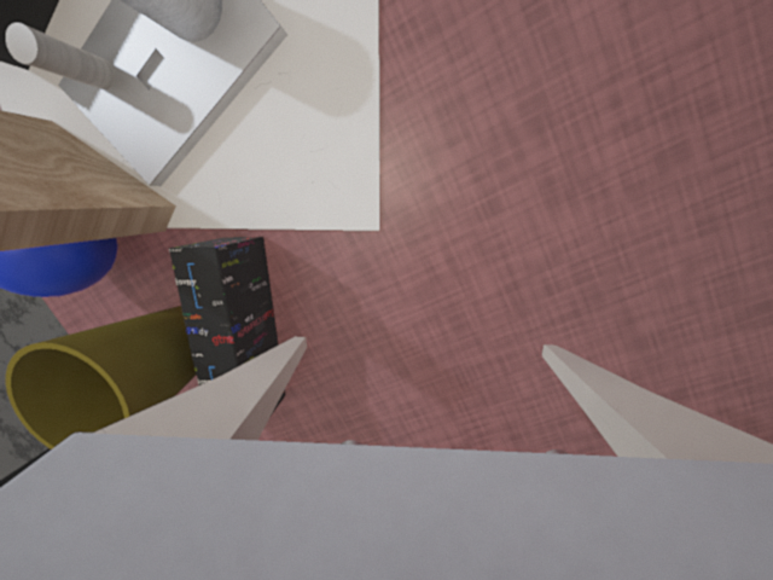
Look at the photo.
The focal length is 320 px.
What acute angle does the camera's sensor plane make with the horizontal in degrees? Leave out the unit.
17
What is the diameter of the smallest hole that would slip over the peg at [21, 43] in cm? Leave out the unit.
1.7
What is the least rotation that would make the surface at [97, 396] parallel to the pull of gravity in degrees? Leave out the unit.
7
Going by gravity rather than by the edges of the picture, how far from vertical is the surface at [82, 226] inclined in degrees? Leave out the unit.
0
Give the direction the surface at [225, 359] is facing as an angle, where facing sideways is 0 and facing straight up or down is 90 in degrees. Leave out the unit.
90
